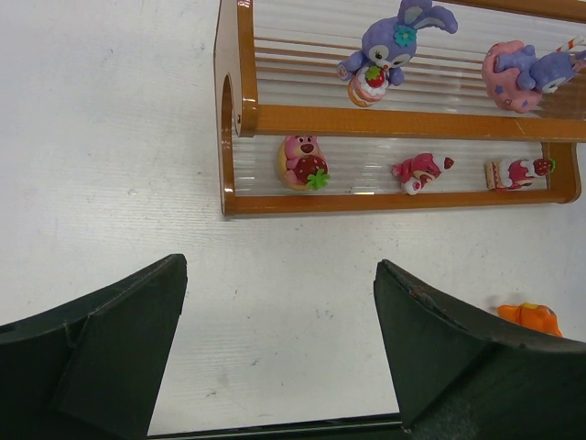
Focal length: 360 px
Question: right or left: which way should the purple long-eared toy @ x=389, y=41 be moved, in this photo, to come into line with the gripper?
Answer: left

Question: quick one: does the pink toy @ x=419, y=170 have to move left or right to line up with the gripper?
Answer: left

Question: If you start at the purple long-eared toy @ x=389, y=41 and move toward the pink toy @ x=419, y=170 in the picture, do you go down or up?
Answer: down

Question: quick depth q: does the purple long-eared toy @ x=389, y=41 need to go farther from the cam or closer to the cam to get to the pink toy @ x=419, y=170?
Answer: farther

